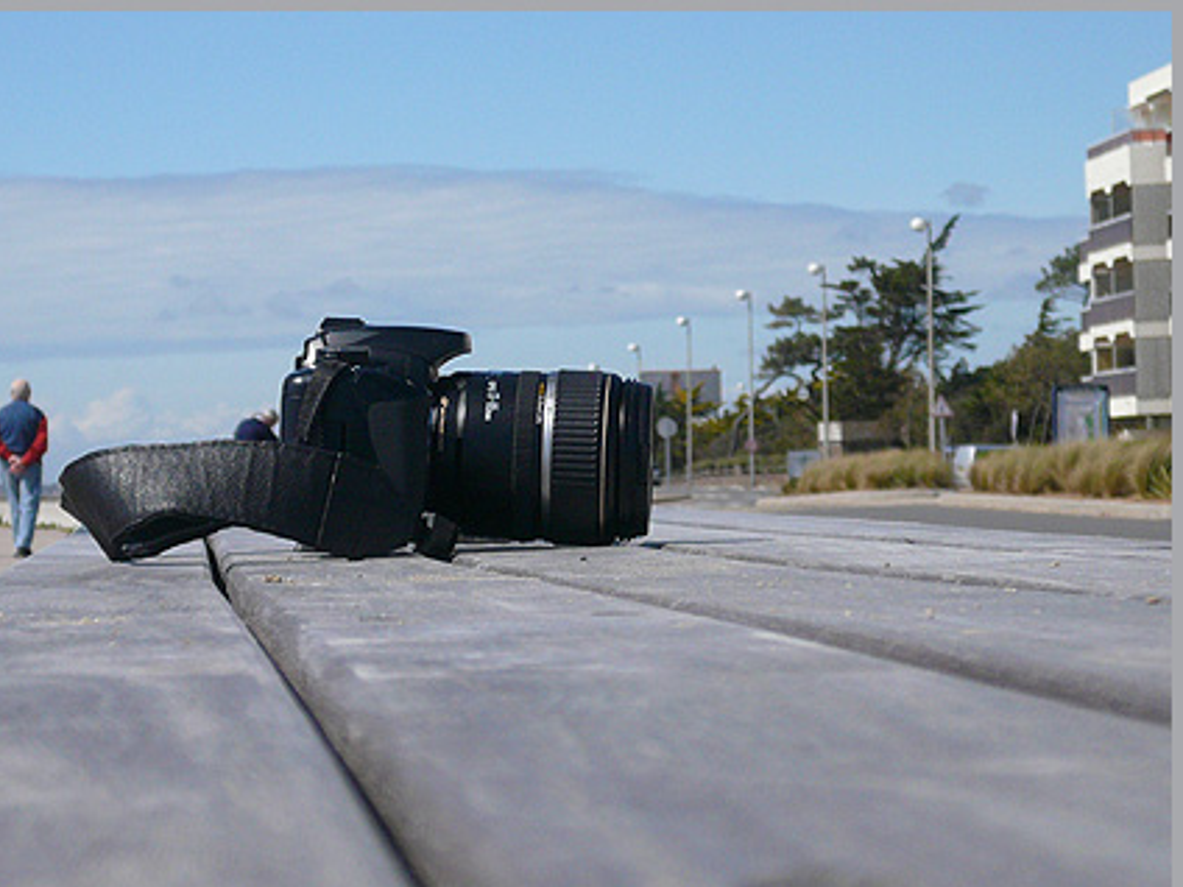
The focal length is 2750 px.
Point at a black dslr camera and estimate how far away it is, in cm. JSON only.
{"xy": [389, 458], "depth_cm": 122.3}
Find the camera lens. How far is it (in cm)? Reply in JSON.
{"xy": [542, 456], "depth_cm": 129.2}
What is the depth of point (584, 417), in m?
1.29
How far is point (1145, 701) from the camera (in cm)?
68.5
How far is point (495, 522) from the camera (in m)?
1.30
